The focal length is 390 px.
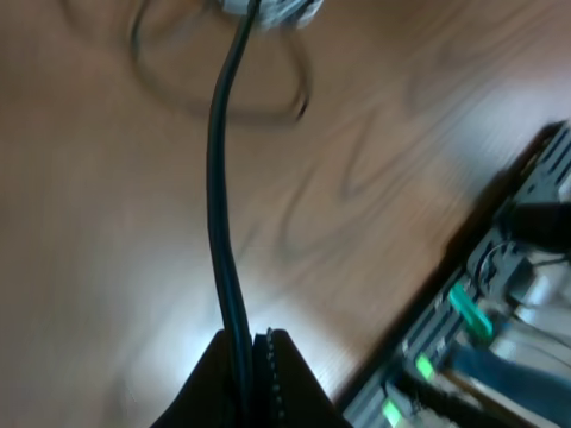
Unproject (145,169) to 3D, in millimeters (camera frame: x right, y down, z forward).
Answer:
(-123, -39, 331)

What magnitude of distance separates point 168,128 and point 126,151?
1.68 inches

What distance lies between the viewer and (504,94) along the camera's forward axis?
56.2 cm

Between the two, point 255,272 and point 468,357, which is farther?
point 468,357

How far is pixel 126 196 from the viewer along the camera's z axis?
1.059 ft

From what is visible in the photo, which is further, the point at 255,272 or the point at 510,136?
the point at 510,136

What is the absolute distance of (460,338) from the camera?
0.48 metres

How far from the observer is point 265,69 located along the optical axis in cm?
39.0

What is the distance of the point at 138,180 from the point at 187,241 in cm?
7.0

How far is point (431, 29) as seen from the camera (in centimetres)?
50.0

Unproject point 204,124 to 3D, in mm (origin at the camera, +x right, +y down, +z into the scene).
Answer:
(-77, -84, 357)

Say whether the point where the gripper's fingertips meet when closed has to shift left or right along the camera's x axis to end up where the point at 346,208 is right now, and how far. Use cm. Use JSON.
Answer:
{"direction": "right", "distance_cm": 7.5}

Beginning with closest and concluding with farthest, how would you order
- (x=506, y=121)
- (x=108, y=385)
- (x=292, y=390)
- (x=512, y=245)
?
1. (x=292, y=390)
2. (x=108, y=385)
3. (x=512, y=245)
4. (x=506, y=121)

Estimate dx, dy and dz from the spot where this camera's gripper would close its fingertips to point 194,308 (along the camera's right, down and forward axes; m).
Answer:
(-0.074, 0.053, 0.253)

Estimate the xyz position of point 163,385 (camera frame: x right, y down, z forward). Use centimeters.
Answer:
(-10.8, 15.2, 33.2)

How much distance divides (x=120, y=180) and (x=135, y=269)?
7.8cm

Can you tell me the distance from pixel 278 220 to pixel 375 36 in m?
0.25

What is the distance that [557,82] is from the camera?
62.1 cm

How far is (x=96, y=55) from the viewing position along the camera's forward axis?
0.32 metres

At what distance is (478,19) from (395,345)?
44.4 centimetres

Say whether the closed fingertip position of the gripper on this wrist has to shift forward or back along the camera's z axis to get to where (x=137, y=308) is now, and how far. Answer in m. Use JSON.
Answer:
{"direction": "forward", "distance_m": 0.229}

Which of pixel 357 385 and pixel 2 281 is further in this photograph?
pixel 357 385

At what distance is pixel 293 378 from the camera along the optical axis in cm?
6.9

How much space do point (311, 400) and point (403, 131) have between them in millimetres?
450

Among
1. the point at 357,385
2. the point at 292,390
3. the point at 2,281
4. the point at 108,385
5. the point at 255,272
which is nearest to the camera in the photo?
the point at 292,390

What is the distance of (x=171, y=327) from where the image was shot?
337 mm

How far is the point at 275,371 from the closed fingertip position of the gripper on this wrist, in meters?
0.02
